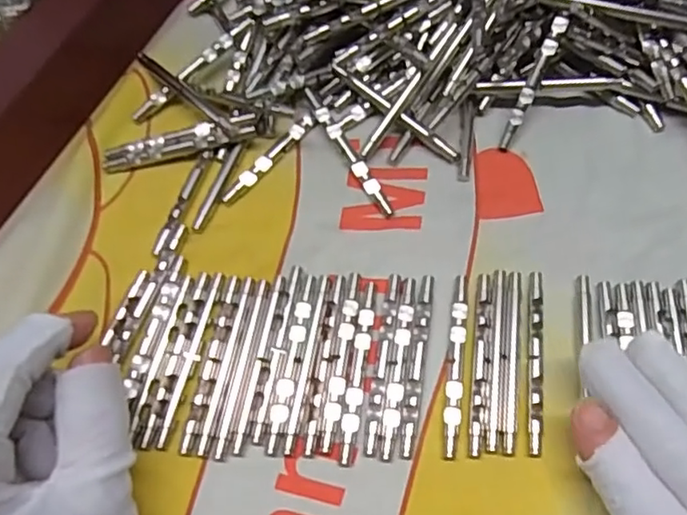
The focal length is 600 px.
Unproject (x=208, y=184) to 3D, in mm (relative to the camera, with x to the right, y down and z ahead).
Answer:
(-57, -31, 260)

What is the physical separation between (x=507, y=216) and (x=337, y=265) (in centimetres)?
7.3

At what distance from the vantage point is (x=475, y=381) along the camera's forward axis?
21.8 cm

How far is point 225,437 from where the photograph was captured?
216 millimetres

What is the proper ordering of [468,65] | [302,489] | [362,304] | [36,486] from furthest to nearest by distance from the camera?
[468,65], [362,304], [302,489], [36,486]

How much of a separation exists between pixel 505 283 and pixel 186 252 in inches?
5.06

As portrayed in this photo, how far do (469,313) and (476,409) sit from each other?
36 millimetres

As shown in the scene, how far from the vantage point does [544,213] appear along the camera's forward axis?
0.245 meters

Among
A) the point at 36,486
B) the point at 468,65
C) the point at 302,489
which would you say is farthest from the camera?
the point at 468,65

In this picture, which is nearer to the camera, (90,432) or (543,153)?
(90,432)

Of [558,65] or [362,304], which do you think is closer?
[362,304]

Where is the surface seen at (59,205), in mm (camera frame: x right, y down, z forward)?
(-118, -21, 256)

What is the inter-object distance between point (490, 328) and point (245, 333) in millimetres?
93

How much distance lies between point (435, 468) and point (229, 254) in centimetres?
11.5

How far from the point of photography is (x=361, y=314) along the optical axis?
231 millimetres

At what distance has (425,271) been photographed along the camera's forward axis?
23.7 centimetres

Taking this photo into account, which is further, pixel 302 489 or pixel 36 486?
pixel 302 489

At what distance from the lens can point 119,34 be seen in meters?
0.282

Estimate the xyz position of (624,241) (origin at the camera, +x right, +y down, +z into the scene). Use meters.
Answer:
(0.113, -0.007, 0.238)

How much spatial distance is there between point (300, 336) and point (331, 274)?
0.091ft

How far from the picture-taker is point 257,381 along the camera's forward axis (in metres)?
0.223

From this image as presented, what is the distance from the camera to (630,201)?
246mm

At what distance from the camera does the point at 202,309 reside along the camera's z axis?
236 mm
